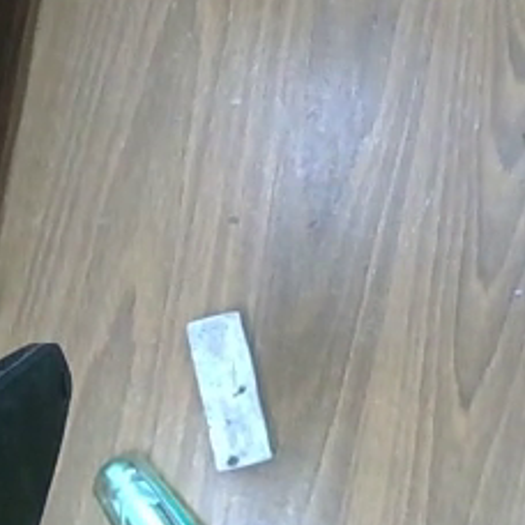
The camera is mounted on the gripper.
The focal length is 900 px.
Okay, and how long is the white block at pixel (219, 339)? [centimeters] A rough figure will do. Don't use digits. -> Five centimetres.
